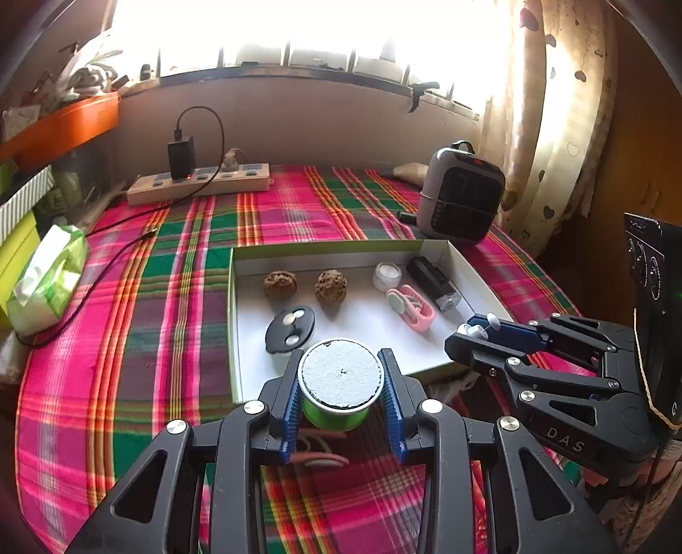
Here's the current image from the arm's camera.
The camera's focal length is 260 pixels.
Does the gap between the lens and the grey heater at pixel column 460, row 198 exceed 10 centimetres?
Yes.
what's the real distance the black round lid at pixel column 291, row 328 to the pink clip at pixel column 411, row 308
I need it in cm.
10.6 centimetres.
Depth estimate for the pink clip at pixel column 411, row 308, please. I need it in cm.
22.4 centimetres.
